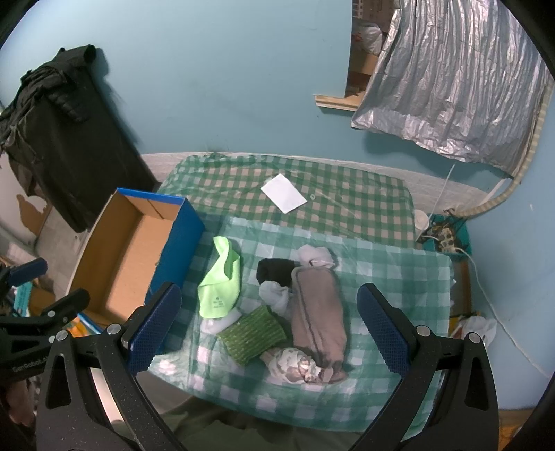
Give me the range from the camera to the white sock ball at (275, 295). about 0.333 meters
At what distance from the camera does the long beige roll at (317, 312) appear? about 0.313 meters
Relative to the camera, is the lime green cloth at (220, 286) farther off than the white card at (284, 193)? no
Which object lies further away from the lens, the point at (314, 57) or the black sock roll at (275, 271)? the point at (314, 57)
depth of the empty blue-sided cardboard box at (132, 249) about 0.458 meters
